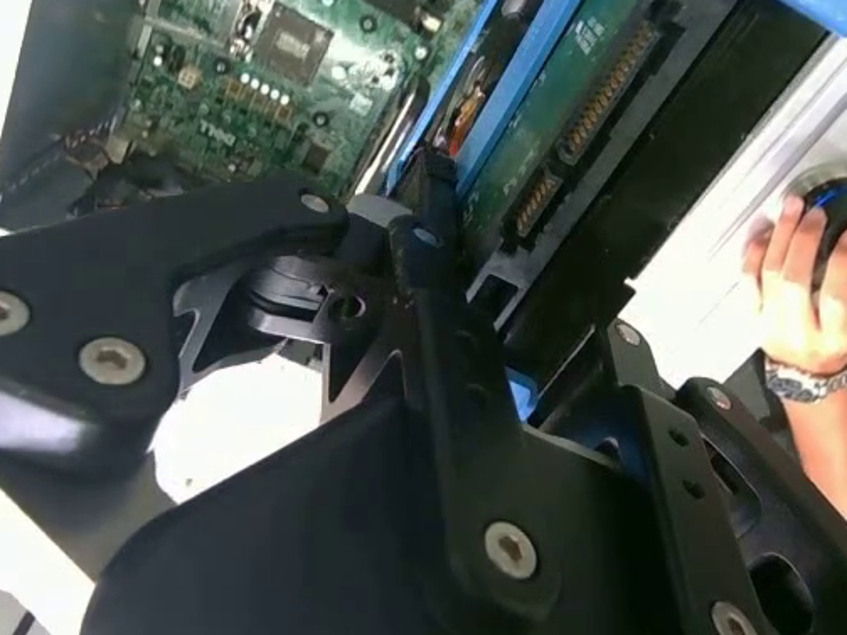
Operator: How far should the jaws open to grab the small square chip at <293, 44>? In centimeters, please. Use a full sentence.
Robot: The physical width of the small square chip at <293, 44> comes out to 4.2 cm.
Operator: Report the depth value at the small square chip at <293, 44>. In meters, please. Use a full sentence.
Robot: The distance between the lens and the small square chip at <293, 44> is 0.441 m.
